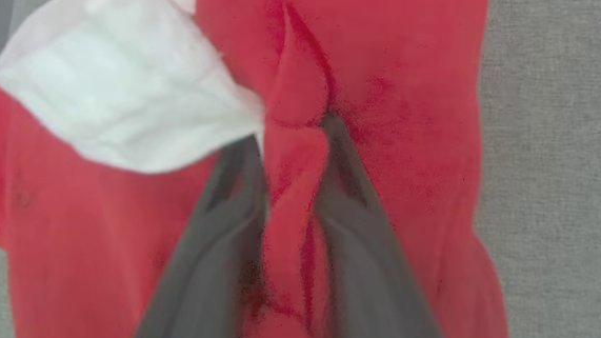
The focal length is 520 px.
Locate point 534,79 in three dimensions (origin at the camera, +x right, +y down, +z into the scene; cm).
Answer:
(9.8, -3.7, 21.0)

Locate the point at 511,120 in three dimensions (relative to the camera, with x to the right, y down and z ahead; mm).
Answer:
(88, -20, 211)

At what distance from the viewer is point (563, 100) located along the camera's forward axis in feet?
0.682

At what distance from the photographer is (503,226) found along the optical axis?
0.693ft

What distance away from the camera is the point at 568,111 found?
20.8 cm

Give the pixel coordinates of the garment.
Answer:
(379,25)

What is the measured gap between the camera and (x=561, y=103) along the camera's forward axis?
0.683ft

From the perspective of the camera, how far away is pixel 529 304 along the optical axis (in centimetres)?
21.0

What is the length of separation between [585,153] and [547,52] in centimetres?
4.4

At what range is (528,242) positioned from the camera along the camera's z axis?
0.210 m

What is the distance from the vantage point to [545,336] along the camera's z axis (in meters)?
0.209

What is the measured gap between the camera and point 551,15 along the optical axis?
21.0 cm
